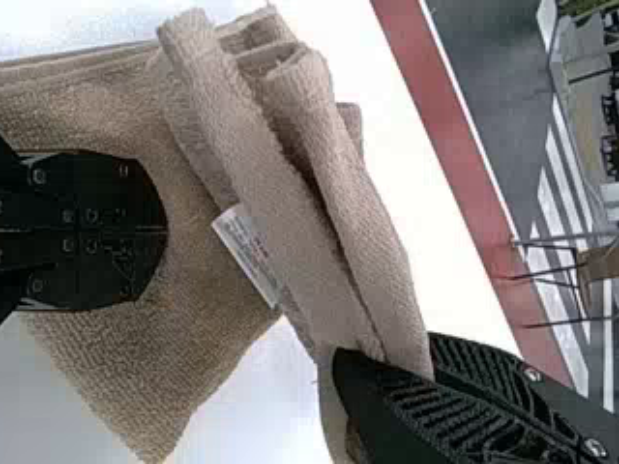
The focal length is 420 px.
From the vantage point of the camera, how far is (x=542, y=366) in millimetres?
3572

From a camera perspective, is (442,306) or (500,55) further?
(500,55)

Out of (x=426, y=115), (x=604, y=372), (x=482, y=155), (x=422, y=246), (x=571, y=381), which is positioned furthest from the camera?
(x=604, y=372)

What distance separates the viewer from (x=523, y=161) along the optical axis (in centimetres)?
407.7

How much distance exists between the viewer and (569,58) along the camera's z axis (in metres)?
6.538

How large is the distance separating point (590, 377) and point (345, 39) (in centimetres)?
599.2

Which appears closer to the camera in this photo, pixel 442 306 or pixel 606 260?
pixel 442 306

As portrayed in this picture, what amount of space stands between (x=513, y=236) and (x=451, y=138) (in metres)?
1.223

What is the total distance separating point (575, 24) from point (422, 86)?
23.109ft

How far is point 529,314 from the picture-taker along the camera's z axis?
3.508 m

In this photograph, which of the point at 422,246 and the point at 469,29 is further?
the point at 469,29

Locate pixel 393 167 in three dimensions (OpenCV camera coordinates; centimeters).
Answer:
(8.2, -6.3, 40.8)

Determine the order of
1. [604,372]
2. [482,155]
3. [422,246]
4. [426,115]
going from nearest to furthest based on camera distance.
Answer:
1. [422,246]
2. [426,115]
3. [482,155]
4. [604,372]

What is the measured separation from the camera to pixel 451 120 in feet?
9.218

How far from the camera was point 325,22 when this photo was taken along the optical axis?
35.4 cm

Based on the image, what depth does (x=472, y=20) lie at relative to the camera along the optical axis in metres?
3.505

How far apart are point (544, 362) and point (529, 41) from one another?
12.564 feet

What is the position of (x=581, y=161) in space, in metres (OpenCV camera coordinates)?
(4.194, -1.092, 6.443)

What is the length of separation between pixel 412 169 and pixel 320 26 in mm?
170

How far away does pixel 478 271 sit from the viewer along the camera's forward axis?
53.3 centimetres

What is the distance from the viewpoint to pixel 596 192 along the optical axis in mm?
7027

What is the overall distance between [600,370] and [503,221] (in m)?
3.629

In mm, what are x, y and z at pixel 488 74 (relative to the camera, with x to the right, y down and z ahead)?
(1545, -1363, 3604)
